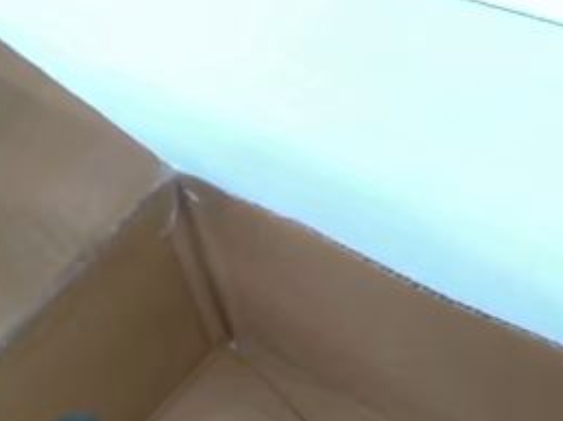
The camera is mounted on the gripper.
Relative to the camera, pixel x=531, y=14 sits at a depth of 22.0 inches.
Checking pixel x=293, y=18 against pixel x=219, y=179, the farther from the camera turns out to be pixel x=293, y=18.
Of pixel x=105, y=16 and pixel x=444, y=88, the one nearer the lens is pixel x=444, y=88.
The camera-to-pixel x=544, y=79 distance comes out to 19.8 inches.
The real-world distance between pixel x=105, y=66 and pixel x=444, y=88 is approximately 9.1 inches.
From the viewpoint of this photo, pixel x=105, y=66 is 23.3 inches away.
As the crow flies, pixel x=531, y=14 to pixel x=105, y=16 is 11.9 inches.
